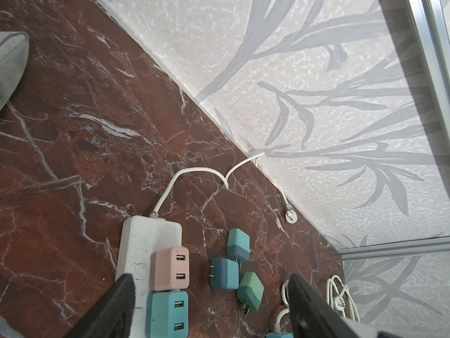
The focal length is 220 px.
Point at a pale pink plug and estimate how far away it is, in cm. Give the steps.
Pixel: (170, 258)
Endpoints: (154, 269), (188, 269)
Size in the image = 188 − 154 = 34 px
True size ≈ 4.0 cm
Distance from the camera = focal length × true size / size in the image = 220 × 4.0 / 34 = 25.9 cm
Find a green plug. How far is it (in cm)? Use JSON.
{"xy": [250, 291], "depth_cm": 37.9}
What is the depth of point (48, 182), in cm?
24.5
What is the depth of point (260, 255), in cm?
48.1
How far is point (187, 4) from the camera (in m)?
0.402
